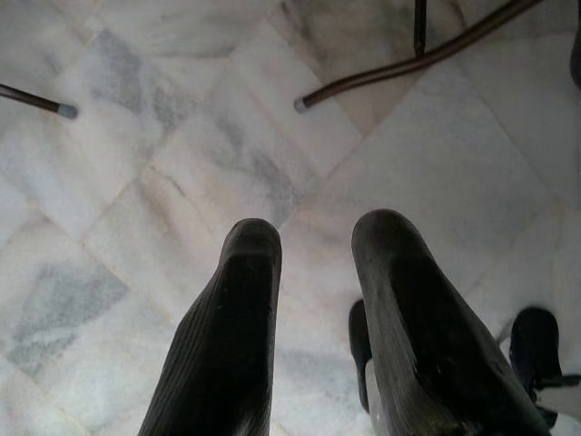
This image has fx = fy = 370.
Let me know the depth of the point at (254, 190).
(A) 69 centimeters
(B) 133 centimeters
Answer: A
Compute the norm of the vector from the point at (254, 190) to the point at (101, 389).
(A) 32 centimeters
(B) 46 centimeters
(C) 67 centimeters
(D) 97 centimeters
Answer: B
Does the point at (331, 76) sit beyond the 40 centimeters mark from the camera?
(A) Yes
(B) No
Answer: A
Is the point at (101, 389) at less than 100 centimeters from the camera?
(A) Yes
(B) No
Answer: A
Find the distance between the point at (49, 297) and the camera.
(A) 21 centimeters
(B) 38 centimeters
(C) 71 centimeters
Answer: C
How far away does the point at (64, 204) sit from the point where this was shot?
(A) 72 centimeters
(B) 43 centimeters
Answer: A
